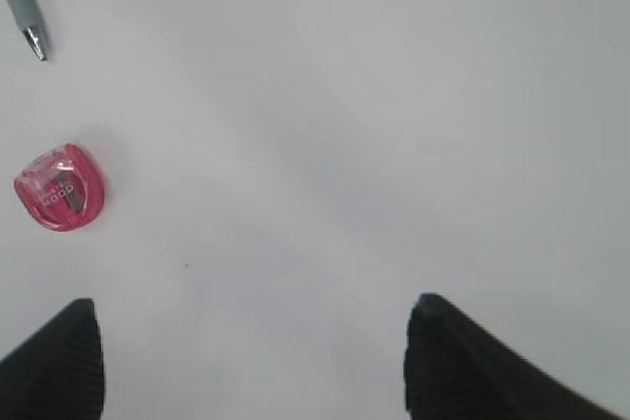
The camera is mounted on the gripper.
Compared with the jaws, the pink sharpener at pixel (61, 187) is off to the left.
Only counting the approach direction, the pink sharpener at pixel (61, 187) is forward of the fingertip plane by 17 centimetres.
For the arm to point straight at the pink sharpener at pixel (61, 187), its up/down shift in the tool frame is 4 centimetres down.
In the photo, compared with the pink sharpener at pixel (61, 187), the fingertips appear lower.
